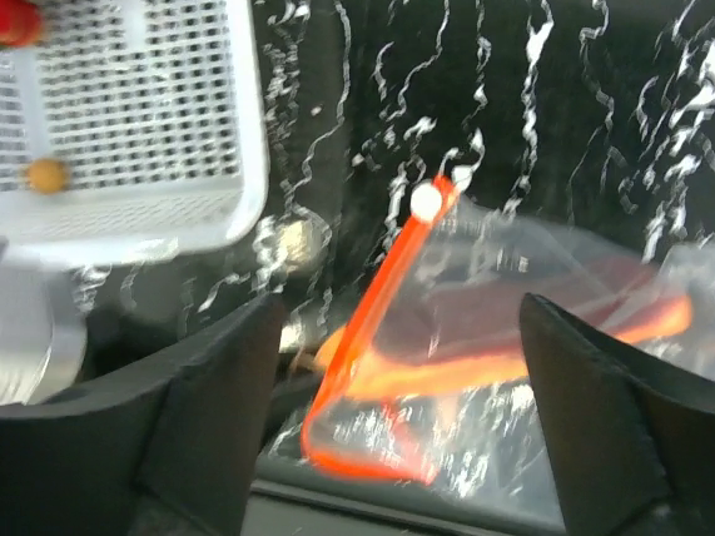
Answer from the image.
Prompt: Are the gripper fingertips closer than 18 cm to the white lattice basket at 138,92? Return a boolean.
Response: False

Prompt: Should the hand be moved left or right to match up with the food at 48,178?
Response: Left.

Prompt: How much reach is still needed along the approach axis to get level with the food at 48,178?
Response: Roughly 203 mm.

